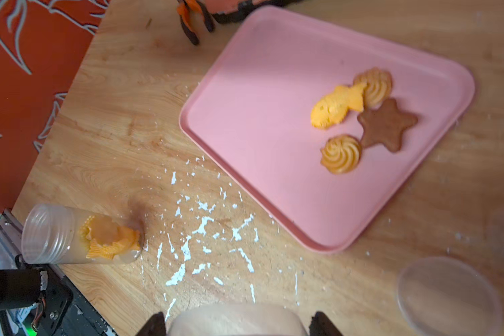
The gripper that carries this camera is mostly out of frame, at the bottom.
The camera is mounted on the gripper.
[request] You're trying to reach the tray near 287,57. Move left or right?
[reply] right
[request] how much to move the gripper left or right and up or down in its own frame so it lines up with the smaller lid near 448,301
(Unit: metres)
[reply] right 0.171m; down 0.067m
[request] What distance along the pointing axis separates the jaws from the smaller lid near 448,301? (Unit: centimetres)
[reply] 6.8cm
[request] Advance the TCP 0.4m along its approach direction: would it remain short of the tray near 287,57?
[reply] no
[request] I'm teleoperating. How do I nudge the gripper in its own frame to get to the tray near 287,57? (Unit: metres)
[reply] right 0.064m; up 0.109m; forward 0.298m
